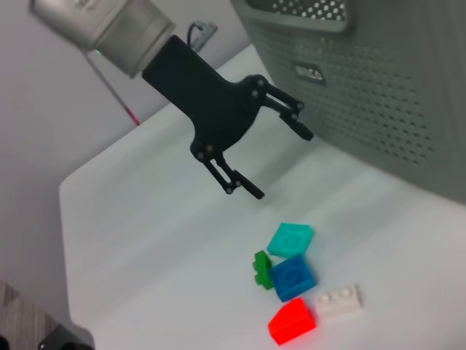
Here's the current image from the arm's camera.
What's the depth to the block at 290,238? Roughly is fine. 40 centimeters
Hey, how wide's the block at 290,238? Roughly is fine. 4 centimeters
